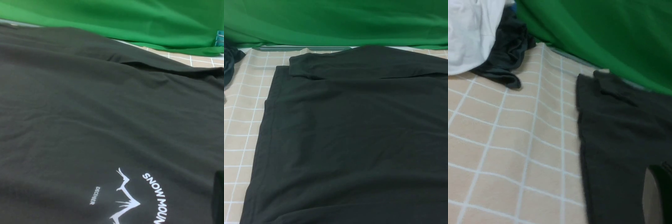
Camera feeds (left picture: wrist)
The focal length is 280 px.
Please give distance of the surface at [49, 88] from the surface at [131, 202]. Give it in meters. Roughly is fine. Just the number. 0.24
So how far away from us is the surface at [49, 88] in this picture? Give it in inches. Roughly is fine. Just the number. 18
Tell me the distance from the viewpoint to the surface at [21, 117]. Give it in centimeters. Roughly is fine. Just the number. 39
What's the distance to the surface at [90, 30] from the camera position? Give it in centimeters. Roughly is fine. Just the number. 66
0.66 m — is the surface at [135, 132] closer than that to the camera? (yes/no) Yes
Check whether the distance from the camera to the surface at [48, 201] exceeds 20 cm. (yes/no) Yes
